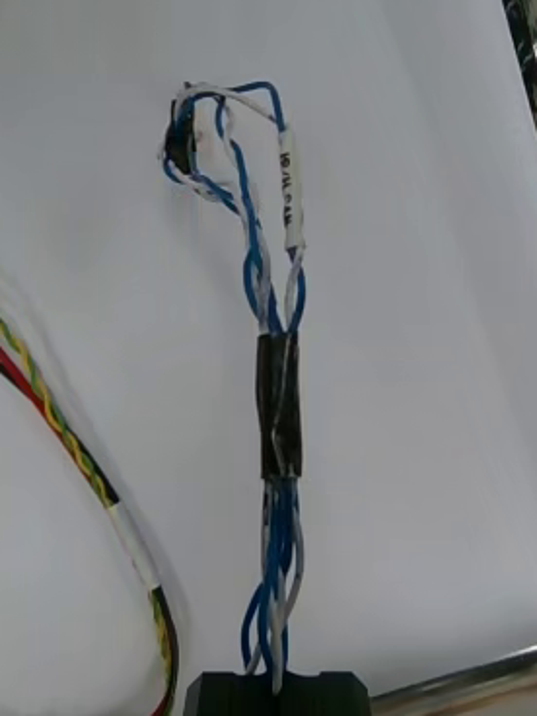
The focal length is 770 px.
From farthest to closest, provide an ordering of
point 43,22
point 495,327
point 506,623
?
1. point 506,623
2. point 495,327
3. point 43,22

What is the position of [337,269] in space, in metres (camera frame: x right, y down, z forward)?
(0.016, -0.020, 0.176)

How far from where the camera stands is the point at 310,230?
173 millimetres

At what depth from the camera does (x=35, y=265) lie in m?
0.17

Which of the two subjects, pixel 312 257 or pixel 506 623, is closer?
pixel 312 257

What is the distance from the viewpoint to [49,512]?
0.19 metres

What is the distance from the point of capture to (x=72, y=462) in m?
0.19

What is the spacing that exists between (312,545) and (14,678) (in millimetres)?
87

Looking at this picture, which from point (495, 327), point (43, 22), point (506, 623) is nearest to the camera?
point (43, 22)

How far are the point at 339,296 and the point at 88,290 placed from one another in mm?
58

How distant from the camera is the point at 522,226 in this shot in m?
0.17

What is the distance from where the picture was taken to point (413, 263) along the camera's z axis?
17.6 centimetres

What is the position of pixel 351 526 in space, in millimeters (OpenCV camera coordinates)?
(21, 42, 194)

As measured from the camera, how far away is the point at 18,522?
0.19m

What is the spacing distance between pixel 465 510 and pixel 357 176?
8.7cm

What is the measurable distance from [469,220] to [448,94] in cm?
2.8

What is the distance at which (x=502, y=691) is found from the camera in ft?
0.66

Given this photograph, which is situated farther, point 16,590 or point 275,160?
point 16,590

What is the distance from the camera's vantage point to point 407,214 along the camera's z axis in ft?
0.57

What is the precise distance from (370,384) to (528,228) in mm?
51

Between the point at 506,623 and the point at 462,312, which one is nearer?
the point at 462,312

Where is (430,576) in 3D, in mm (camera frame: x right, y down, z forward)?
(42, 56, 198)

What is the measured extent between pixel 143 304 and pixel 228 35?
6.2 cm
